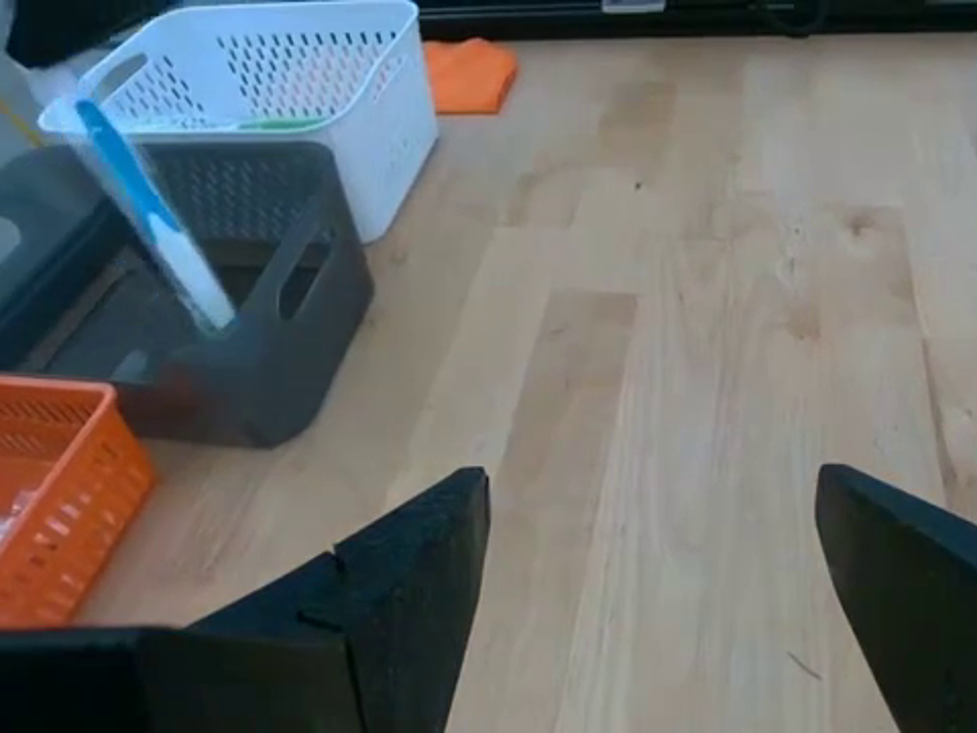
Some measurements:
**Question:** In the frame, are the gripper jaws left or right of the basket seen at (27, 434)?
**Answer:** right

**Question:** In the image, does the basket seen at (27, 434) appear up or down from the grey bin seen at (68, 312)?
**Answer:** down

**Question:** Looking at the picture, are the fingertips to the right or to the left of the grey bin seen at (68, 312)?
**Answer:** right

**Question:** Is 300 mm forward too far, in the sense that the gripper's fingertips would go past the basket seen at (27, 434)? True or false?
**Answer:** true

